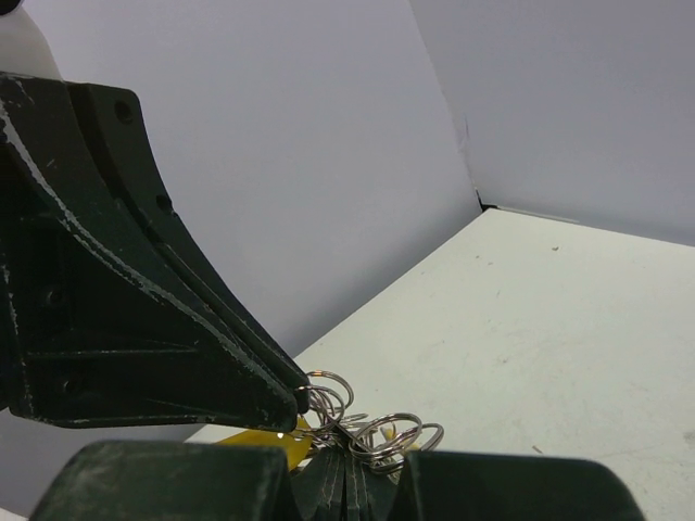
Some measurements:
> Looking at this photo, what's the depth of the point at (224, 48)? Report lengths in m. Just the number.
0.57
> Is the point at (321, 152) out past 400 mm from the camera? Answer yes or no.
yes
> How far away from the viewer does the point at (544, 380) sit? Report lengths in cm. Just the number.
47
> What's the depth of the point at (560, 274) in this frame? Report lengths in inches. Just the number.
23
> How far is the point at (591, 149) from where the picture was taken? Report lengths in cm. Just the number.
60
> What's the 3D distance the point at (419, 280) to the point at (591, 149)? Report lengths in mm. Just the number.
317
